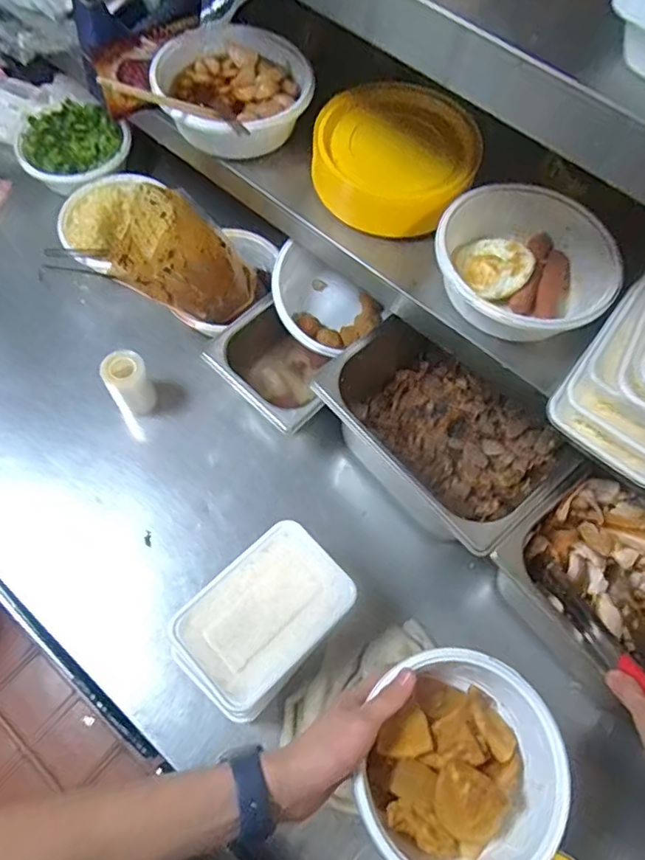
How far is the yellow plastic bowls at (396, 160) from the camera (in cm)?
61.3
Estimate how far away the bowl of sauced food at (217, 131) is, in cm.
64.8
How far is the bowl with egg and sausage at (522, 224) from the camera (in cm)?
55.6
